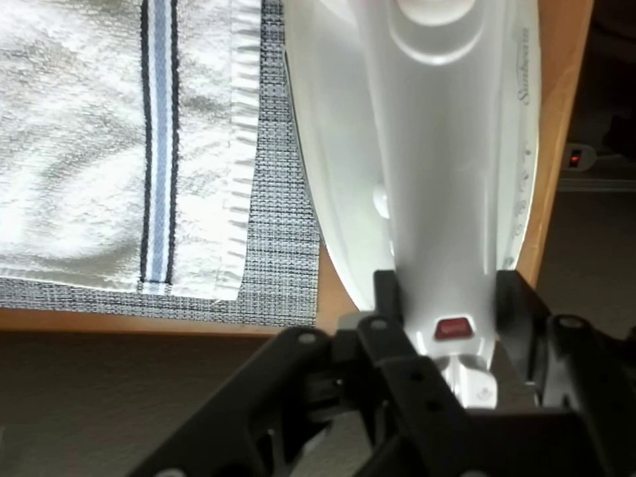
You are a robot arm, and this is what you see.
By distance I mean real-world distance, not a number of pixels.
- What's the distance between the point at [324, 299] and the point at [183, 430]? No need to be exact. Write numbers in words.
- Two hundred thirteen millimetres.
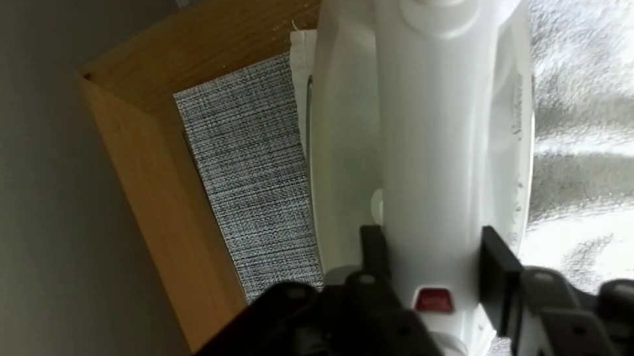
- What's the distance between the point at [620, 326] and the point at [53, 8]? No need to be exact. Write numbers in words.
- Eight hundred twenty-one millimetres.
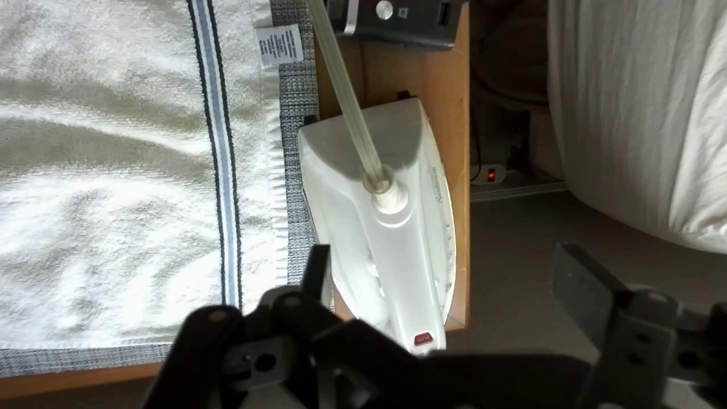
- What's the distance between the point at [444, 28] and the point at [126, 186]? No need to be exact. Write numbers in words.
- Two hundred sixty-one millimetres.
